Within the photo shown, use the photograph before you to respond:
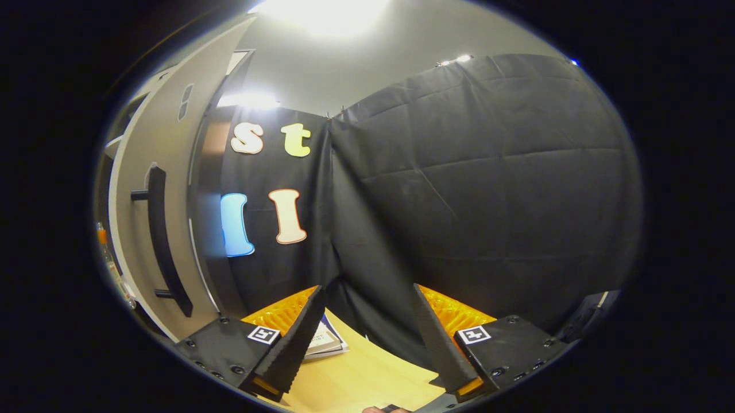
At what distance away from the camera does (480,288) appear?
0.49 meters

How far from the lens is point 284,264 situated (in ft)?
2.60

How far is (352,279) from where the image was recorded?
0.90 meters

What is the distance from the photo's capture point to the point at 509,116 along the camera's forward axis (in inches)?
16.07

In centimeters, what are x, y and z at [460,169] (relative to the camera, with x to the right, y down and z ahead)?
(31.3, -16.1, 55.3)

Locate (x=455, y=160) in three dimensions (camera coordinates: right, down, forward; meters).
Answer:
(0.300, -0.201, 0.566)

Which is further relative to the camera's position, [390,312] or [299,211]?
[299,211]

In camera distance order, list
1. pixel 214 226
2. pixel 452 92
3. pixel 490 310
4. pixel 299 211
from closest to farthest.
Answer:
pixel 214 226
pixel 490 310
pixel 452 92
pixel 299 211

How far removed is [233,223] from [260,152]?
1.486 feet

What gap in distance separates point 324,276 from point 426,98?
1140 millimetres

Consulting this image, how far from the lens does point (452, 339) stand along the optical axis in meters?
0.06

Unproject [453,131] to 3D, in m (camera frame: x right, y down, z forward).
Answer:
(0.310, -0.334, 0.562)

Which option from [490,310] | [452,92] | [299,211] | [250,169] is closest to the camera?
[490,310]

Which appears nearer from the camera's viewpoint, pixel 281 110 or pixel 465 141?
pixel 465 141

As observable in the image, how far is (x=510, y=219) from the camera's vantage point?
0.44 m

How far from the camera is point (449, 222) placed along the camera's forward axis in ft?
1.91

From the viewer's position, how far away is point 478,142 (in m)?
0.50

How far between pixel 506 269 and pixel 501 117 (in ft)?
1.90

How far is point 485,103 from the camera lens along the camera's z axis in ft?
1.51

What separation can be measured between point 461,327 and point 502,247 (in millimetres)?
532

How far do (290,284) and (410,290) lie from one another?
1.898ft

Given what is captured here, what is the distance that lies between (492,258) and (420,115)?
68.6cm

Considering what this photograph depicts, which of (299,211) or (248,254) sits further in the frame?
(299,211)
